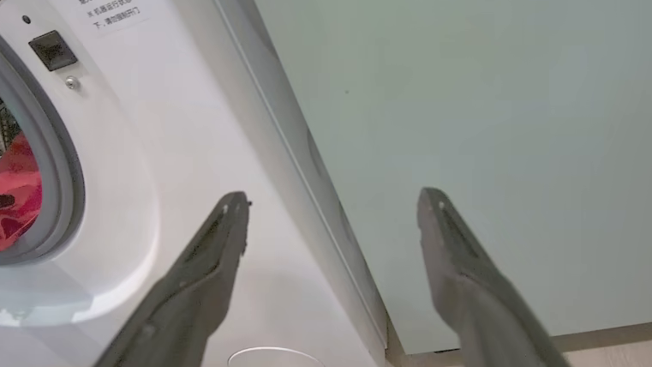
- What distance separates pixel (x=106, y=314) from the camera? Give it in cm.
- 43.2 cm or so.
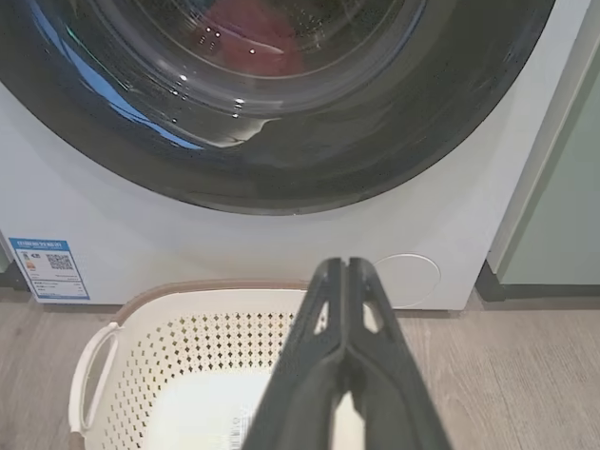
- What distance separates pixel (x=279, y=331) from the camera? Give it in cm.
- 58.5 cm or so.
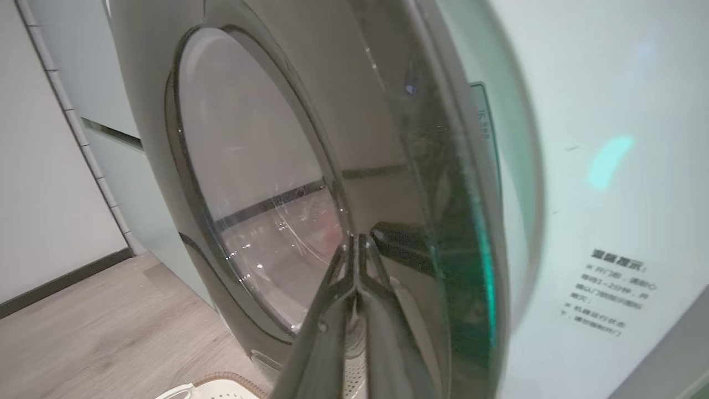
- What distance separates pixel (x=133, y=272) from the camera? Give it in cm.
- 91.8 cm or so.
